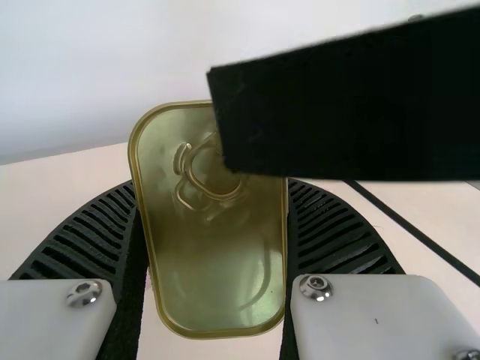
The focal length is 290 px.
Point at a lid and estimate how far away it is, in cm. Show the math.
Position in the image: (217, 262)
Edges: (194, 101), (238, 336)
Size in pixels = √((238 − 194)² + (336 − 101)²) = 239 px
Physical size ≈ 8.6 cm
Distance = focal length × physical size / size in pixels = 290 × 8.6 / 239 = 10.4 cm
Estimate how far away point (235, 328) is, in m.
0.11
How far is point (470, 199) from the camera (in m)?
0.58
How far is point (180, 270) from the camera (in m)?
0.10
